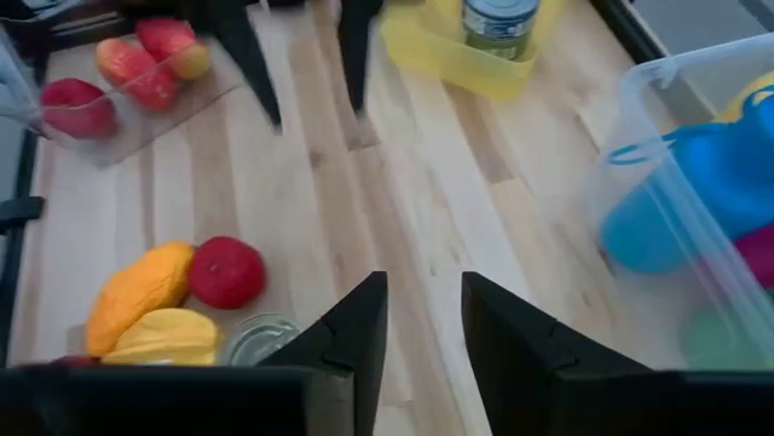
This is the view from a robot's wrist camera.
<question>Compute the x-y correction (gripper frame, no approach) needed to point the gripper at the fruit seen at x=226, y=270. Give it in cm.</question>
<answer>Left: 15.1 cm, down: 10.4 cm.</answer>
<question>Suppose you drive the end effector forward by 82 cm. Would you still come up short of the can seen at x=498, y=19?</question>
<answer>Nope.</answer>
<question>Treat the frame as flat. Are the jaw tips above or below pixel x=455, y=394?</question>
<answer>Above.</answer>
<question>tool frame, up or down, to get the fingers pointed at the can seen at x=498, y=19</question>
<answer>Up.</answer>
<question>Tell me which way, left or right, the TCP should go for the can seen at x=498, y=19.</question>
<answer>Right.</answer>
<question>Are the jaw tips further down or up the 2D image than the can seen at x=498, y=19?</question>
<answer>Down.</answer>
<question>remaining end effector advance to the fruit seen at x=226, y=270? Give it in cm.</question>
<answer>20.6 cm.</answer>
